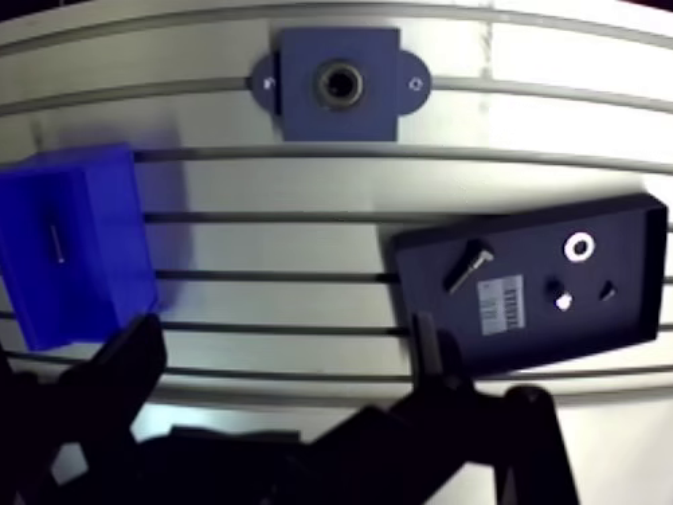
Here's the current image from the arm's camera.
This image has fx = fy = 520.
The depth offset of the point at [63, 242] relative to the point at [312, 82] is 3.3 inches.
The depth offset of the point at [59, 344] relative to the point at [536, 230] is 2.2 inches.
In this image, the depth of the point at [247, 54] is roughly 13.0 inches.
The distance between the lens and the point at [165, 85] is 13.8 inches.
From the lens, the point at [223, 199] is about 14.8 inches away.
The point at [165, 85] lies at a distance from the point at [247, 54] of about 2.7 inches.
